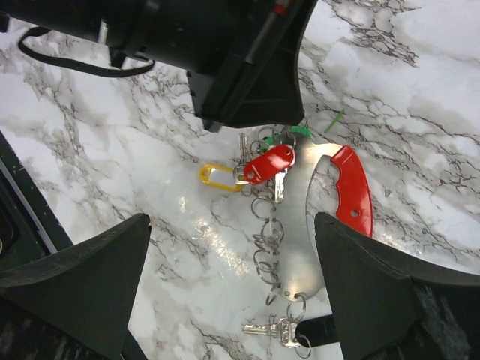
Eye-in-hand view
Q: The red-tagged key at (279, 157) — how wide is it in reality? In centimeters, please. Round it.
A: Approx. 2 centimeters.
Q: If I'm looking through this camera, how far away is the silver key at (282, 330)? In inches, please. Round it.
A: Approx. 10 inches.
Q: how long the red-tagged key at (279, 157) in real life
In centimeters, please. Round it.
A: Approx. 5 centimeters.
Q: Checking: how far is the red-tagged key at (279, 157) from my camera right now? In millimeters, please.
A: Approx. 252 millimeters.
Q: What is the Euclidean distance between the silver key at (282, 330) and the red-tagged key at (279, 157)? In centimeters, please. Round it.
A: Approx. 15 centimeters.
